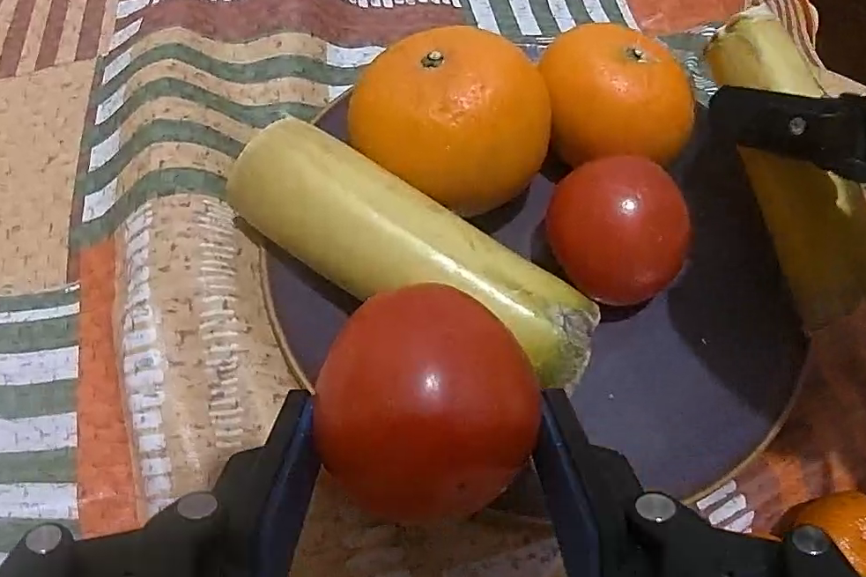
Q1. Determine the physical width of the large tomato at <426, 414>.
A1. 1.8 in

Q2. which is deeper the purple plate or the large tomato at <426, 414>
A2. the purple plate

Q3. What depth does the camera see the smaller tomato at <617, 216> at?
A3. 5.9 in

